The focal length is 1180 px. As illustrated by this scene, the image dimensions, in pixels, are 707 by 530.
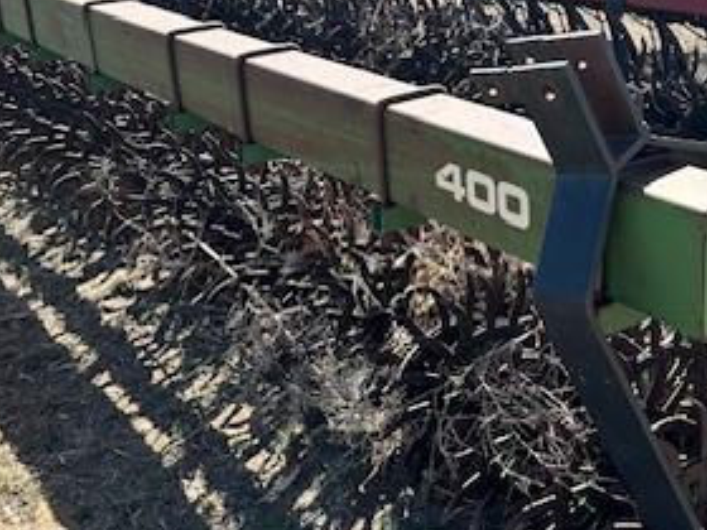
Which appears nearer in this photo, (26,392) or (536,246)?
(536,246)

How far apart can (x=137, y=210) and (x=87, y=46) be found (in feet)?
2.69

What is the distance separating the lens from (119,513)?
288 cm

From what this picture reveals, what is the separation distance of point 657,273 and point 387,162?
0.68 meters

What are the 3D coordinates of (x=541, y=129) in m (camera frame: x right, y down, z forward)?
(0.28, -0.20, 1.70)

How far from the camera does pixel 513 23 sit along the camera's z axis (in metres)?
4.75

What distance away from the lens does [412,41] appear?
490cm

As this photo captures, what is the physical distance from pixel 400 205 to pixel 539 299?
0.52 meters

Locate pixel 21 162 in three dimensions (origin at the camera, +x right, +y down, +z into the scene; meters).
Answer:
(-1.46, -0.45, 5.28)

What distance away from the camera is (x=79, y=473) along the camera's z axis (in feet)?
10.1

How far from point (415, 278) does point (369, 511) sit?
556mm

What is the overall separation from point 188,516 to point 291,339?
1.58 feet

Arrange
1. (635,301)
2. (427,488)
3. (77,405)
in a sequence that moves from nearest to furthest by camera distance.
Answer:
(635,301), (427,488), (77,405)

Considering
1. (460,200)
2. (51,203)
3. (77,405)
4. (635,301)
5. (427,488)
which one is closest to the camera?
(635,301)

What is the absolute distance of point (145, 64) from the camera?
3.13 meters

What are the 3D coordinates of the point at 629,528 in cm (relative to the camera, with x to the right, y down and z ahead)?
(49, 47, 209)

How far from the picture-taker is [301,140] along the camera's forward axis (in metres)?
2.48

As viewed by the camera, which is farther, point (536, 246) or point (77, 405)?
point (77, 405)

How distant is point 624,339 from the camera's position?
7.19ft

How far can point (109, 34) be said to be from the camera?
3.33 m

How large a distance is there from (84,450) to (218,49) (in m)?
1.15

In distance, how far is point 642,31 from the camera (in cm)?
646
